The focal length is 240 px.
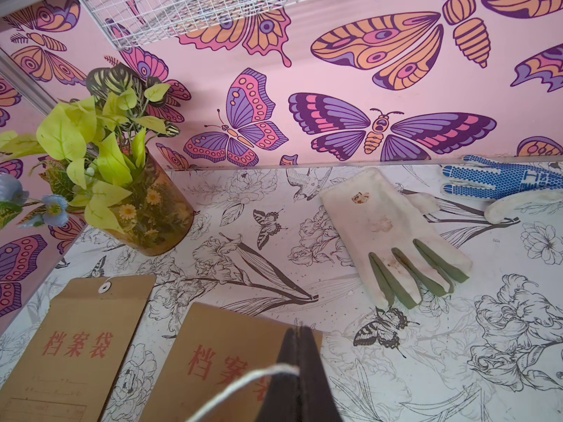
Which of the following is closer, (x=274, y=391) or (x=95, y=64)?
(x=274, y=391)

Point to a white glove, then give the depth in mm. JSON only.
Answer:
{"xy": [378, 226], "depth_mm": 407}

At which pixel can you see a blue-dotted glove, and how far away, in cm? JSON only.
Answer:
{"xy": [506, 178], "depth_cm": 37.3}

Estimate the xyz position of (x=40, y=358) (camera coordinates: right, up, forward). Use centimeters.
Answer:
(-43.9, -25.4, 47.3)

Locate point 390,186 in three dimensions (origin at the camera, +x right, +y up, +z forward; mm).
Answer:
(203, 43, 428)

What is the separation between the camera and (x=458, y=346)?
29.0 cm

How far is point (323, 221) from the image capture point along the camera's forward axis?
1.493ft

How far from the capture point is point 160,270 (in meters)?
0.507

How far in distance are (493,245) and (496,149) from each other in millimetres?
204

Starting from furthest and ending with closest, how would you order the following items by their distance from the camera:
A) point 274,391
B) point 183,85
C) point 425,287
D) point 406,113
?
point 183,85, point 406,113, point 425,287, point 274,391

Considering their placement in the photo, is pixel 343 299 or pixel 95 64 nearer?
pixel 343 299

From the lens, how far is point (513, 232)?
34.1cm

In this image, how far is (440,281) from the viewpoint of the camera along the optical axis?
32.1 cm

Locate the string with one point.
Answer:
(244,383)

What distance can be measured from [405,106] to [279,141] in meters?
0.269

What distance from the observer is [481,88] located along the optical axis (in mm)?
362

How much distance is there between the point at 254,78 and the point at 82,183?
1.043 feet

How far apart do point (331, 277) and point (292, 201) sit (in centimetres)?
17.8

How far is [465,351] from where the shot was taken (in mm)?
285

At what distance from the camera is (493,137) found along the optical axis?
0.411 m
